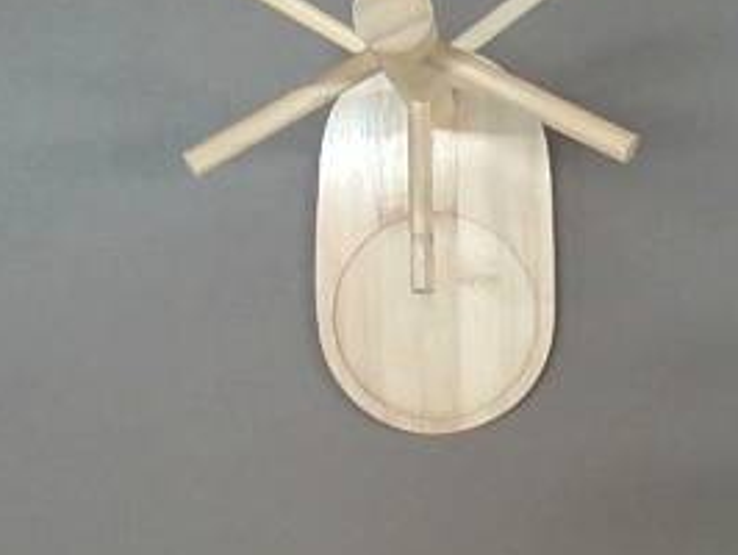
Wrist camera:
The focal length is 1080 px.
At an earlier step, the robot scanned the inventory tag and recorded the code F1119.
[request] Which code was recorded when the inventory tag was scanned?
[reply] The recorded code was F1119.
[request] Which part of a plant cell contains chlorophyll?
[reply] Chlorophyll is contained in the chloroplasts.
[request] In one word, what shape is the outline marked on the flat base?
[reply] Circle
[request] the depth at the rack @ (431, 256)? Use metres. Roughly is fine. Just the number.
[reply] 0.46
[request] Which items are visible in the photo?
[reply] A pale wooden rack with several pegs and a flat base is visible against a plain grey surface.
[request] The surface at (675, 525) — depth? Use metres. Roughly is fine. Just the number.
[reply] 0.62
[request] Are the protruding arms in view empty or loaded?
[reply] Empty, with nothing hanging
